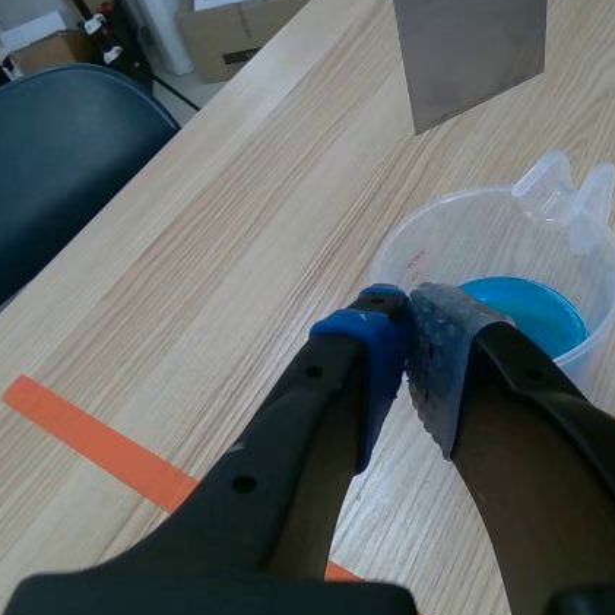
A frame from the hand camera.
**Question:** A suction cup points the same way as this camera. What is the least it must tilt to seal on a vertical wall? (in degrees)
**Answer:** 48

